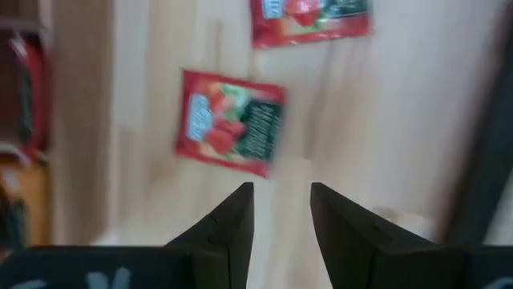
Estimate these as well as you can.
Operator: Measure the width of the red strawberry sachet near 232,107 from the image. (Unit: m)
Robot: about 0.072 metres
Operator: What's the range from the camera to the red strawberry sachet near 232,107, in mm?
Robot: about 183 millimetres
